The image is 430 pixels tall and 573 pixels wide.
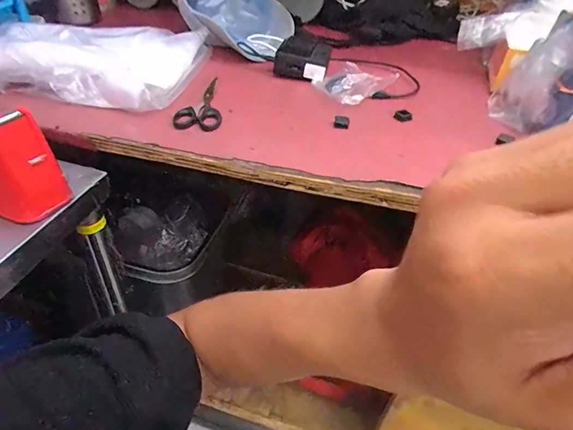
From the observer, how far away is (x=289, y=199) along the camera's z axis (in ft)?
2.099

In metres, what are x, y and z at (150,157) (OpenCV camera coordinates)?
(-0.158, -0.067, 0.444)

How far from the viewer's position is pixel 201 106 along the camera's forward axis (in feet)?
1.671

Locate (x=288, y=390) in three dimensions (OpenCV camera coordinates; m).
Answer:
(0.002, 0.371, 0.834)

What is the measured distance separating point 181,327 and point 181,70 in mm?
413

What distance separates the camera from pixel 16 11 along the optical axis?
0.670 meters

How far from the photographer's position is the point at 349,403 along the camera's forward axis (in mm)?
831

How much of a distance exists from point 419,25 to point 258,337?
2.449ft

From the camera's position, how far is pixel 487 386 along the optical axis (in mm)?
110

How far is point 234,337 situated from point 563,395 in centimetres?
21.5

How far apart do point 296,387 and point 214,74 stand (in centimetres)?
64.1

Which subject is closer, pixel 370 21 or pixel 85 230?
pixel 85 230

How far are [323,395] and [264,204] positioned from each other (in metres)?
0.453

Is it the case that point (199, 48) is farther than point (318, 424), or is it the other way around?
point (318, 424)

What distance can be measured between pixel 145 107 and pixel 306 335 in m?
0.388

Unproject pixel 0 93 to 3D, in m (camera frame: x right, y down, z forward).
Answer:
(-0.401, -0.171, 0.516)

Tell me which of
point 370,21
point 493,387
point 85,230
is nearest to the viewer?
point 493,387

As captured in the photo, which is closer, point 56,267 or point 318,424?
point 56,267

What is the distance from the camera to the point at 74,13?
75.1 centimetres

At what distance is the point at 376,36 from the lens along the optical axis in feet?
2.403

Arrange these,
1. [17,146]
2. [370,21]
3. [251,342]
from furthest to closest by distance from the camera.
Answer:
[370,21] > [17,146] > [251,342]

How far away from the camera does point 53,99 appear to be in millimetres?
514

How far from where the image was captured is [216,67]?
1.959ft
